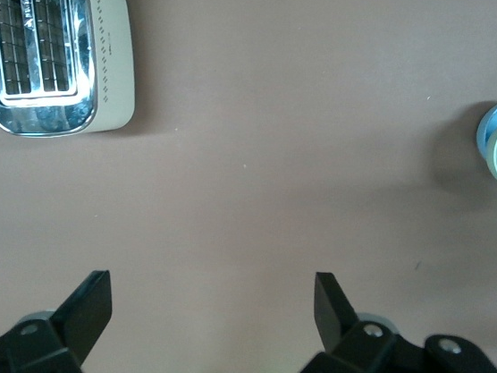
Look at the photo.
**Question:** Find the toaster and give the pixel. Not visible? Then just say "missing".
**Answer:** x=43, y=51

